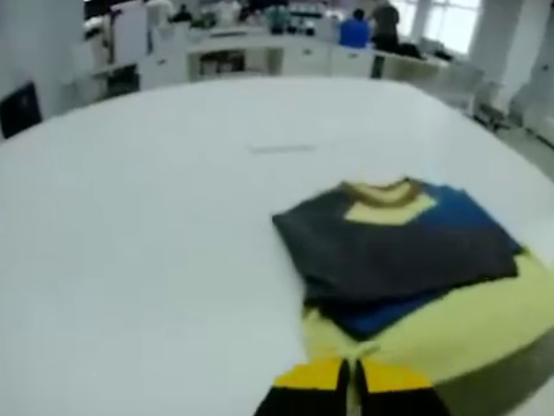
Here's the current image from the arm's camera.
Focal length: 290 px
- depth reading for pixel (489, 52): 3.02 m
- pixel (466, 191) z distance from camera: 0.43 m
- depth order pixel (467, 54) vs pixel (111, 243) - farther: pixel (467, 54)
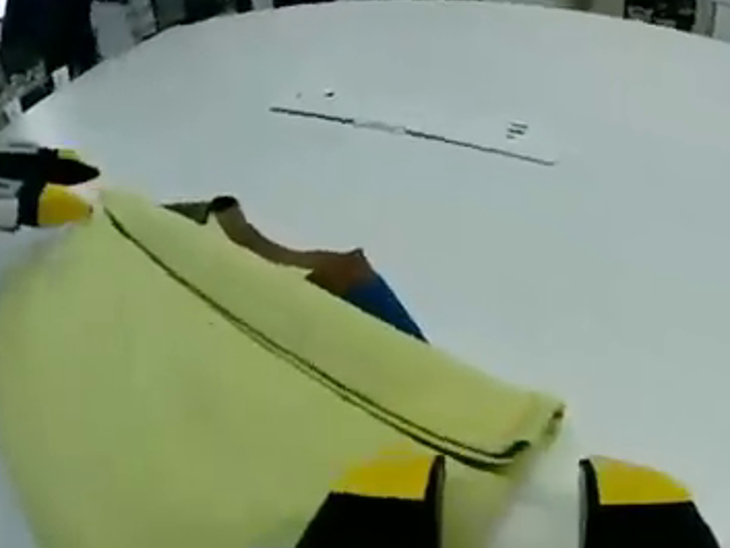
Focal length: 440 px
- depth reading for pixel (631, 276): 0.18 m
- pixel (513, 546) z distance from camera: 0.11 m
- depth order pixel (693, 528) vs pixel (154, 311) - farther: pixel (154, 311)
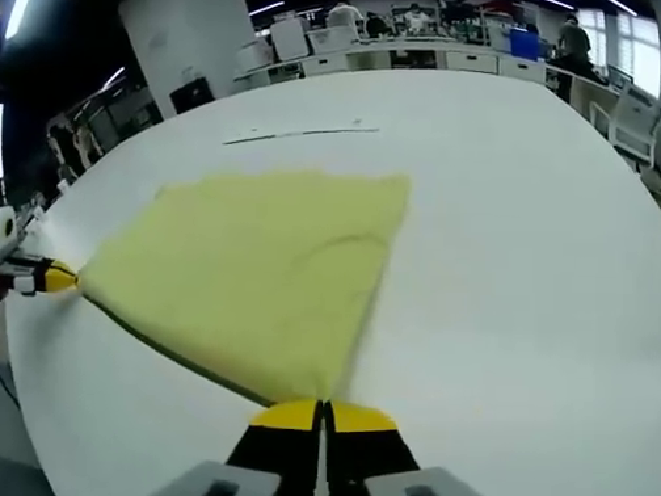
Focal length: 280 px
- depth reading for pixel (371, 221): 0.20 m
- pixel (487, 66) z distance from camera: 1.47 m
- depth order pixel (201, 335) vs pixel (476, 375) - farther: pixel (201, 335)
